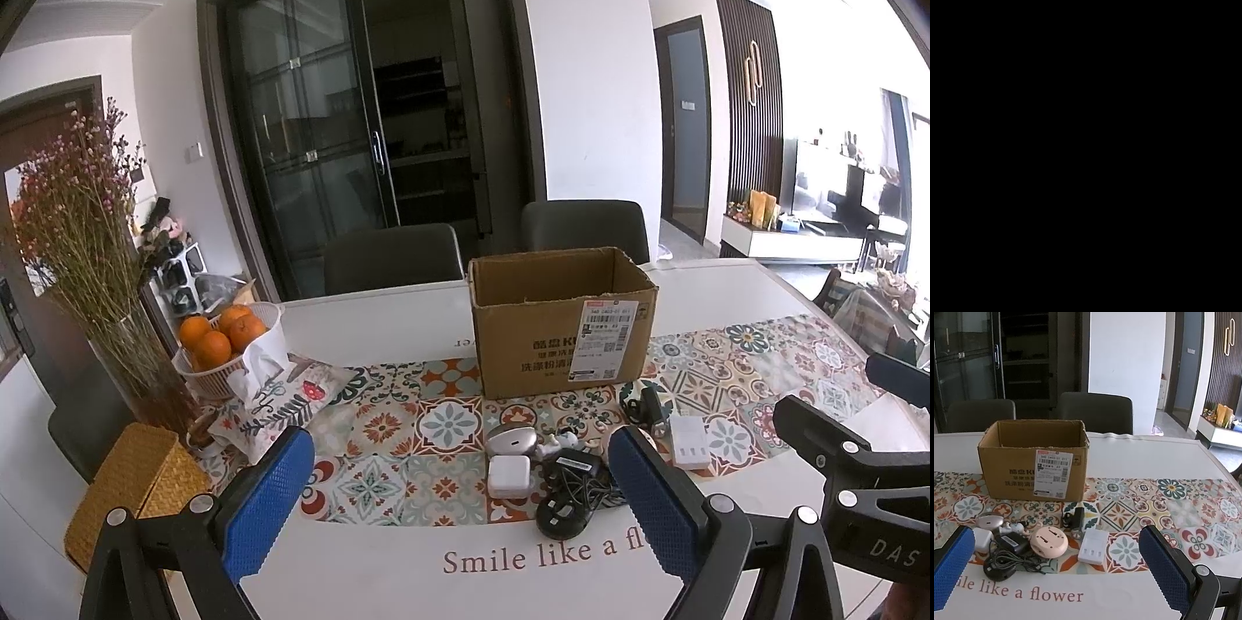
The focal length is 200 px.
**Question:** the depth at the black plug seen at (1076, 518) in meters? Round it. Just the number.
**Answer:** 0.41

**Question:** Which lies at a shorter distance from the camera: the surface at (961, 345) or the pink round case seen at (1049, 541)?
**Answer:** pink round case seen at (1049, 541)

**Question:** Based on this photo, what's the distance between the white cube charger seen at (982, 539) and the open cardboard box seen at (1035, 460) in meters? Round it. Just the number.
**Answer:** 0.19

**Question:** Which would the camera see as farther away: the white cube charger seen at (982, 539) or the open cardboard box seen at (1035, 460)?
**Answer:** open cardboard box

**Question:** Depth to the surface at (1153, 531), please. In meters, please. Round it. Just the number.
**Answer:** 0.10

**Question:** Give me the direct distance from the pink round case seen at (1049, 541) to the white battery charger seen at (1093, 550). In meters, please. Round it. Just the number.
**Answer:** 0.09

